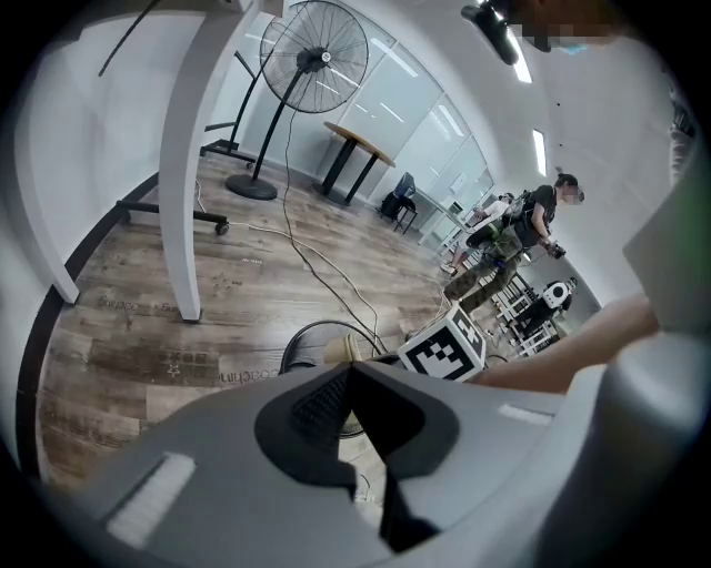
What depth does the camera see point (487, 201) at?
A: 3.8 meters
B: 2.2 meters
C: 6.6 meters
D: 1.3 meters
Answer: A: 3.8 meters
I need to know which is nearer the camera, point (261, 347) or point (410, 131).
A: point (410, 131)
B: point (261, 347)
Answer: B: point (261, 347)
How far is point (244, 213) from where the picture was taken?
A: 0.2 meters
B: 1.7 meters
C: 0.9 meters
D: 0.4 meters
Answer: C: 0.9 meters
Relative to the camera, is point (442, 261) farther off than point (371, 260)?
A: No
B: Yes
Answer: B: Yes
